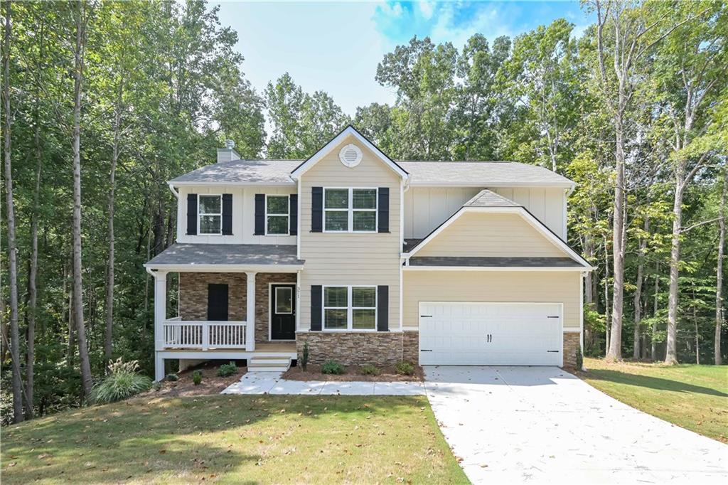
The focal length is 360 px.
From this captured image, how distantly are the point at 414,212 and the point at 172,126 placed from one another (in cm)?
1232

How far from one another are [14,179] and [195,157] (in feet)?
28.3

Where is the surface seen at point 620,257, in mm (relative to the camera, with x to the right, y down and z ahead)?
(11152, 634, 15758)

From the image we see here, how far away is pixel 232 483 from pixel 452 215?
9307 millimetres

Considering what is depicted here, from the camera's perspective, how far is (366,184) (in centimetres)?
1173

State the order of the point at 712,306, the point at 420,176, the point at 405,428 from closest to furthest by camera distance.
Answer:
the point at 405,428, the point at 420,176, the point at 712,306

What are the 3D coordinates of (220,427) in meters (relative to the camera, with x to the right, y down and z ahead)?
(-2.76, 3.56, 6.99)

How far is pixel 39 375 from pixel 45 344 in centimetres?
358

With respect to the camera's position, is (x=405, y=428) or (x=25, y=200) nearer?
(x=405, y=428)

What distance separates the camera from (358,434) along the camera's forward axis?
662cm

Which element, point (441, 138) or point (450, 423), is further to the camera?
point (441, 138)

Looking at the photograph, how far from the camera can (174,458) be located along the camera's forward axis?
5.69 metres

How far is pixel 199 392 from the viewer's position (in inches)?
367

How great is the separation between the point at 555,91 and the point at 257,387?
2242 centimetres

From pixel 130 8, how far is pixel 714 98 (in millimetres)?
24290

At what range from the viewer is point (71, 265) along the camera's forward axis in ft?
60.1

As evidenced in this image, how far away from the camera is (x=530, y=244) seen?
11930 mm

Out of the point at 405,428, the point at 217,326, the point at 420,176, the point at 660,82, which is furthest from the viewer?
the point at 660,82

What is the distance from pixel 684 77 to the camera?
56.0 ft

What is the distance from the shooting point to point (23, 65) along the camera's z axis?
1116 centimetres

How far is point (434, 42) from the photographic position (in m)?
28.1

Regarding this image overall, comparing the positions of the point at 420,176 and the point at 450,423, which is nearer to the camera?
the point at 450,423

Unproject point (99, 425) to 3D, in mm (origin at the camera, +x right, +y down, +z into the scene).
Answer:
(-5322, 3689, 7297)
